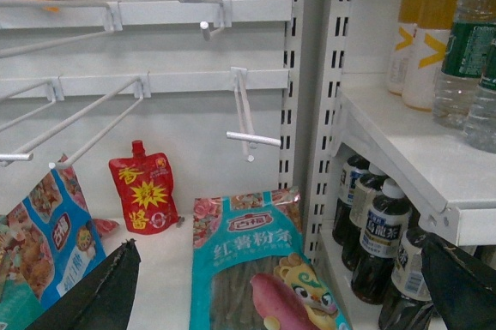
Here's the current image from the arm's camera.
remaining gripper advance to the teal snack bag near (265, 291) = 23.1 cm
hand-cam up/down offset from the gripper's centerline to the teal snack bag near (265, 291) = down: 28.0 cm
